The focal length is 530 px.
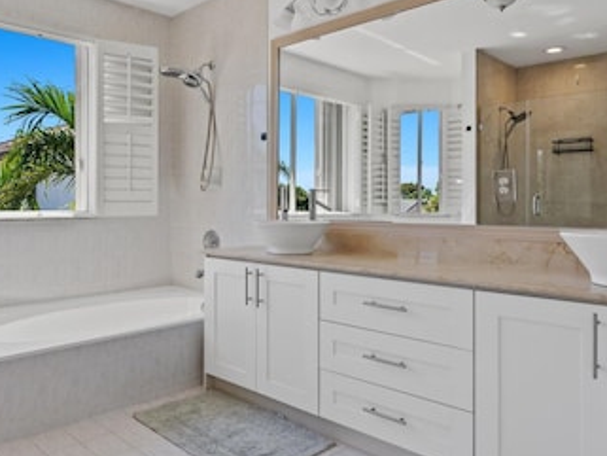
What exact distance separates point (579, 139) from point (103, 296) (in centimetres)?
296

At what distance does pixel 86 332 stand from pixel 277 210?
139 centimetres

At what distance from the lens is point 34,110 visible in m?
3.50

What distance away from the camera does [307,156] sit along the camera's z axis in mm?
3231

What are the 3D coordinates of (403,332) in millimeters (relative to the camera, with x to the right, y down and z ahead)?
(371, 395, 2123)

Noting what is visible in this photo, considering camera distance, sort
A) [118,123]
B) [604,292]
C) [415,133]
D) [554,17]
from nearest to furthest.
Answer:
[604,292]
[554,17]
[415,133]
[118,123]

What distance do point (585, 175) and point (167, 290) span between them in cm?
275

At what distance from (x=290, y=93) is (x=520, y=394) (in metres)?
2.12

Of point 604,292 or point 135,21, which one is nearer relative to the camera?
point 604,292

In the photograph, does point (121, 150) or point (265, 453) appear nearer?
point (265, 453)

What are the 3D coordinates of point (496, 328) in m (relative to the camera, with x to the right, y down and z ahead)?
(0.64, 0.33, 1.90)

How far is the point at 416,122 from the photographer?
275cm

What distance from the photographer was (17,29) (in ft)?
10.3

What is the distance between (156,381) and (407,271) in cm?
155

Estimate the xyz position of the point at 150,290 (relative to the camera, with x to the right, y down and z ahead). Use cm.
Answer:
(-115, 46, 384)

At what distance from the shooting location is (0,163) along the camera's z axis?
11.2 ft

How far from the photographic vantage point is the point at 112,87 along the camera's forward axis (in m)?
3.58

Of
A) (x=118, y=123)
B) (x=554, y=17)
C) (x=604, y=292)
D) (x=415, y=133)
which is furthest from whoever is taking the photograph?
(x=118, y=123)

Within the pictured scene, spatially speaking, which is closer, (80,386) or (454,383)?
(454,383)

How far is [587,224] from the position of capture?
2239mm

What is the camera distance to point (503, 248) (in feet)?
8.04

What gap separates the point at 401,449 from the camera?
2250 mm

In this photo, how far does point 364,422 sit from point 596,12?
1.89 meters
